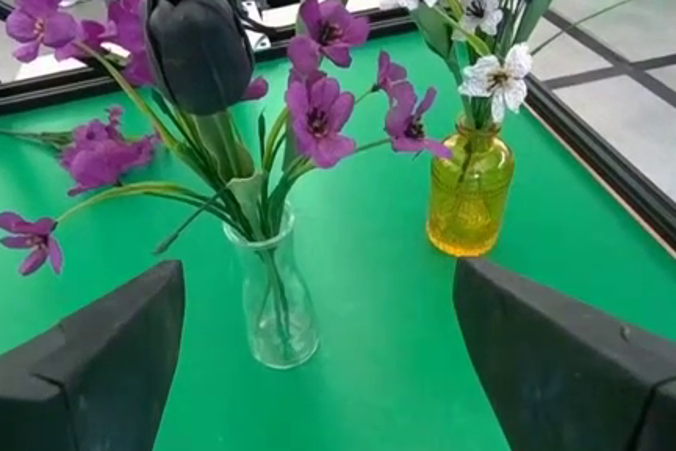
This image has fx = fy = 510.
L/R offset from the jaws to the yellow vase at pixel (468, 202): right: 0.16 m
left-right and up-down from the gripper's centerline to the dark bloom at pixel (196, 49): left: 0.03 m, up: 0.04 m
camera depth of the dark bloom at pixel (196, 49): 0.15 m
fingertip plane to the yellow vase at pixel (468, 202): 0.30 m
